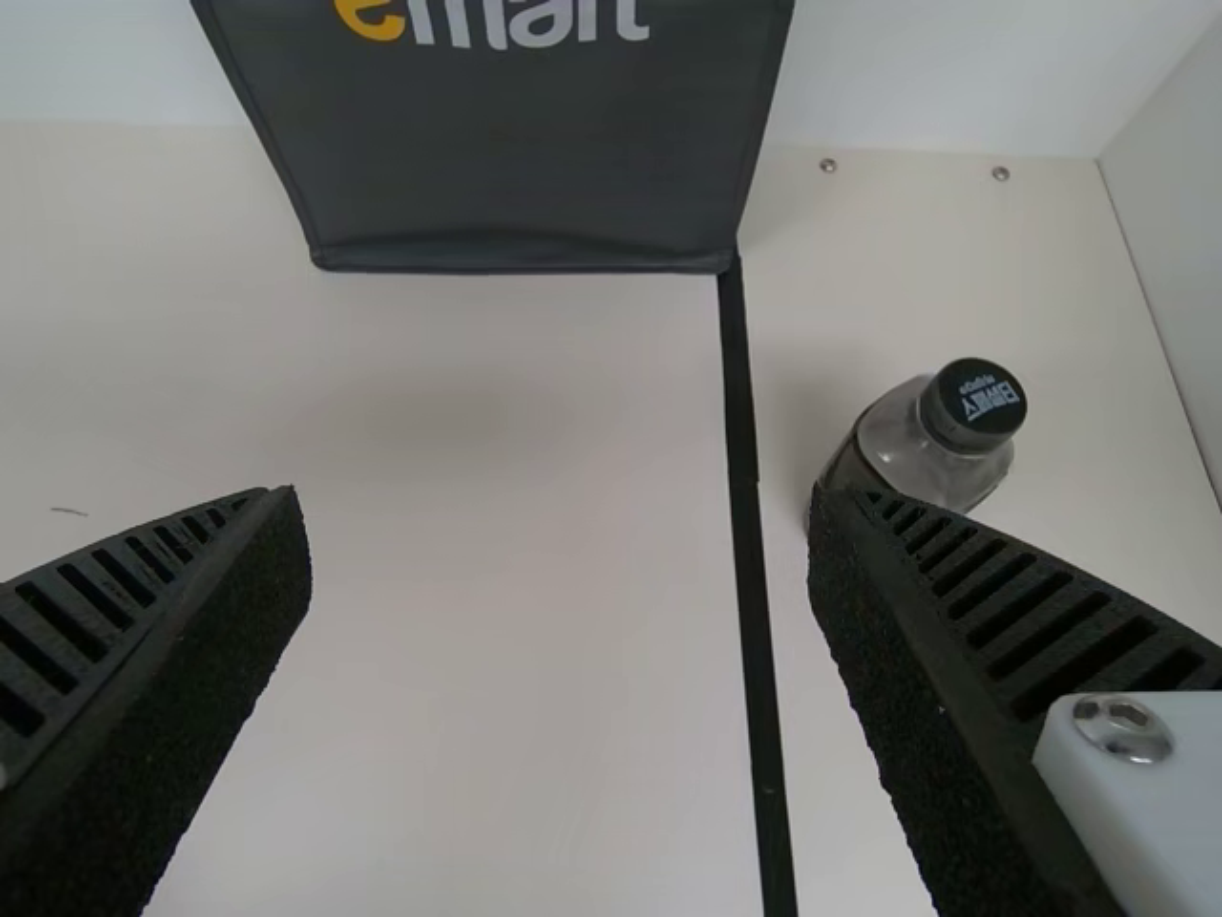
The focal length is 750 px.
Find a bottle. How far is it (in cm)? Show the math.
Location: (936, 444)
Edges: (862, 416), (1012, 443)
Apparent size = √((1012 - 862)² + (443 - 416)²) = 152 px
Physical size ≈ 6.6 cm
Distance from the camera = focal length × physical size / apparent size = 750 × 6.6 / 152 = 32.6 cm
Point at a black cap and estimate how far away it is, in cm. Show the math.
Location: (974, 405)
Edges: (939, 372), (1006, 440)
Apparent size = √((1006 - 939)² + (440 - 372)²) = 95 px
Physical size ≈ 3.8 cm
Distance from the camera = focal length × physical size / apparent size = 750 × 3.8 / 95 = 30.0 cm
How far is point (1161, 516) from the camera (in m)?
0.47
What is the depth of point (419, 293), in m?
0.52
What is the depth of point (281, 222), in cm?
54.1
